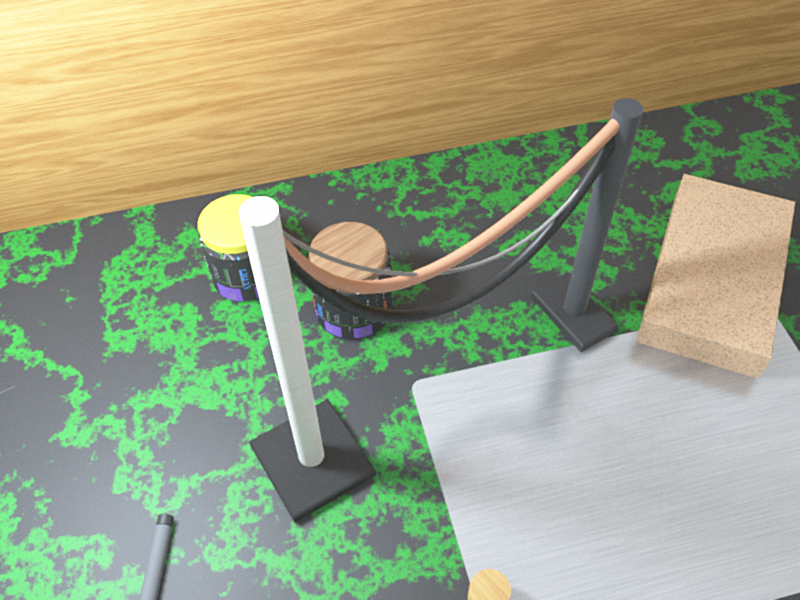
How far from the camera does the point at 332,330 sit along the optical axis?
3.050 feet

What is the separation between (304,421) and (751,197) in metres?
0.615

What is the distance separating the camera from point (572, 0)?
98.3cm

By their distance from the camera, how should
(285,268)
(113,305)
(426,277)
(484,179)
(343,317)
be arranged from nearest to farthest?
(285,268)
(426,277)
(343,317)
(113,305)
(484,179)

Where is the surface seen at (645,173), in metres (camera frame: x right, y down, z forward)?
(0.322, -0.166, 1.092)

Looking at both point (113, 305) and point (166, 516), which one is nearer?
point (166, 516)

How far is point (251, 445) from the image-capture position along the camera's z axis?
84.9 cm

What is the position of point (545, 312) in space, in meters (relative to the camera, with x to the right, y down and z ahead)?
(0.167, 0.014, 0.955)

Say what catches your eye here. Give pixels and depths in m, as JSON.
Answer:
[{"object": "jar", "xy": [359, 251], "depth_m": 0.877}]

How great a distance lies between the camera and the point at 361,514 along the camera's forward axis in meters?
0.818

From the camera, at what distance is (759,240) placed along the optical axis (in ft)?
3.167

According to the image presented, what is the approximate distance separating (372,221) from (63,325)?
385 millimetres

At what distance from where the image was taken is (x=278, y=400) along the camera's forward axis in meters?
0.895

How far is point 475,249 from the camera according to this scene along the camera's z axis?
0.727m

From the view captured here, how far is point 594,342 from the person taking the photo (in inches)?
36.43

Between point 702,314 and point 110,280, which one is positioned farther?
point 110,280

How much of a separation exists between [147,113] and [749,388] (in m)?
0.737

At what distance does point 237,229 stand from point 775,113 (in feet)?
2.511
